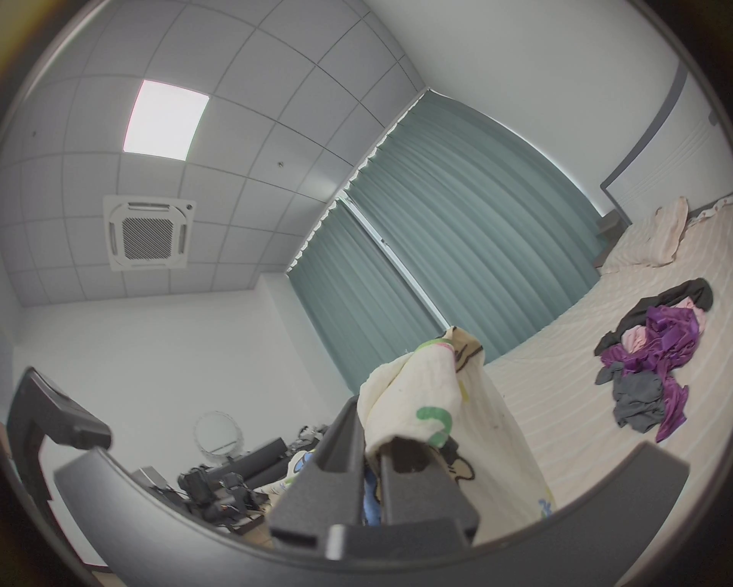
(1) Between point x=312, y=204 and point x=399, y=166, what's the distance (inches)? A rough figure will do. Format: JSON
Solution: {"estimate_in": 47}
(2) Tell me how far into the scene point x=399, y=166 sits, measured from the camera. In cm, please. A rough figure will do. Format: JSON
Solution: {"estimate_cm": 195}
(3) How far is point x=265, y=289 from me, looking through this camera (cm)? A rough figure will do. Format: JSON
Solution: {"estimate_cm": 281}
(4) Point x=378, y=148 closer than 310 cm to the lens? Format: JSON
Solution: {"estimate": true}
